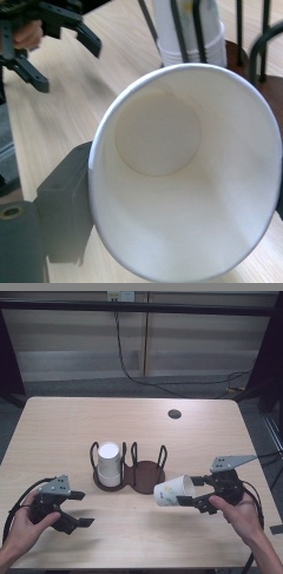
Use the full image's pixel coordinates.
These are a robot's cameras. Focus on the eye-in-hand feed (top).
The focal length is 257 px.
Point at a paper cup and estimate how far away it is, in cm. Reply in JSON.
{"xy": [184, 171], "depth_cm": 15.2}
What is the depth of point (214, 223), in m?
0.100
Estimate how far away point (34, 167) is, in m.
0.295
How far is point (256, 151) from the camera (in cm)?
9.4
